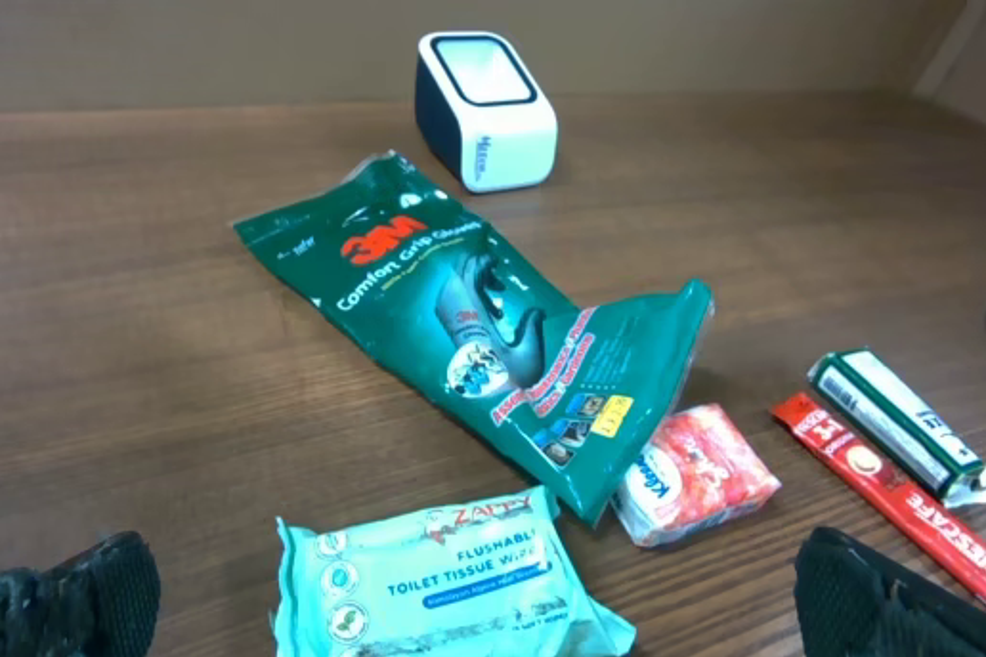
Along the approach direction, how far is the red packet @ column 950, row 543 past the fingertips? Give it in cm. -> ~15.4 centimeters
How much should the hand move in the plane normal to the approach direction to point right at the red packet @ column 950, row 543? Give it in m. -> right: 0.228 meters, down: 0.144 meters
